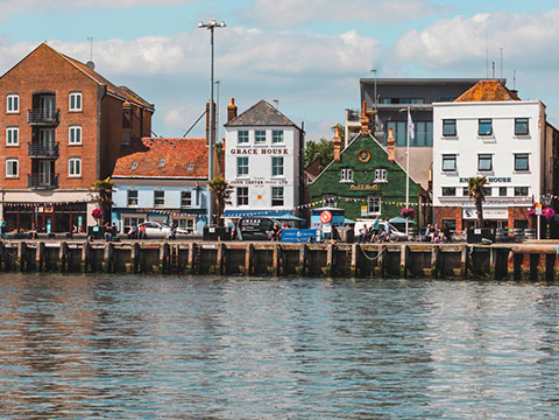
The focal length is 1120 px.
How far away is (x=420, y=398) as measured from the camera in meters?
24.8

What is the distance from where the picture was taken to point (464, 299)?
166 feet

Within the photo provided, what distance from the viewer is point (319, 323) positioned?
129ft

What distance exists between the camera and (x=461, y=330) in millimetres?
37624

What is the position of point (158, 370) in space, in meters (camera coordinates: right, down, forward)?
(-3.02, 4.01, 28.15)

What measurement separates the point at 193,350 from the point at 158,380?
5.56m

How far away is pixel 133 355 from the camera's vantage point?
30.9 m

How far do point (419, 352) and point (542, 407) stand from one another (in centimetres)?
853

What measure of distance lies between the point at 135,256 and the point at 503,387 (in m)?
43.8

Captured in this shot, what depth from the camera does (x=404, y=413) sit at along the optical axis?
23.2 m

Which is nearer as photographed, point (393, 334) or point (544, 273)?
point (393, 334)

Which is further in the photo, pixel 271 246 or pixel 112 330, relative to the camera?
pixel 271 246

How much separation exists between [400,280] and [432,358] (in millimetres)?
31771

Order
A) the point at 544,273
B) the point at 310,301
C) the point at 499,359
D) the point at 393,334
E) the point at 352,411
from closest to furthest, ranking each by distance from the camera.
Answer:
the point at 352,411 < the point at 499,359 < the point at 393,334 < the point at 310,301 < the point at 544,273

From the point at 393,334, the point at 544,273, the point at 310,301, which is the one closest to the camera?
the point at 393,334

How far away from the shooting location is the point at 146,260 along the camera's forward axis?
223ft

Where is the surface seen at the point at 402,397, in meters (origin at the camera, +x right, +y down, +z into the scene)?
(2.70, 4.11, 24.95)

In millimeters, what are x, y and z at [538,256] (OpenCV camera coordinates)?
(14589, 2586, 63904)

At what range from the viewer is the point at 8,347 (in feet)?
106

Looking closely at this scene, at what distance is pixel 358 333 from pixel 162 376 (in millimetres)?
10911

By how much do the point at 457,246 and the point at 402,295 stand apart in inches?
527

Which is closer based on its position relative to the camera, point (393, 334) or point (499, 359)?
point (499, 359)

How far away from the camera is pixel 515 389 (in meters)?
26.1
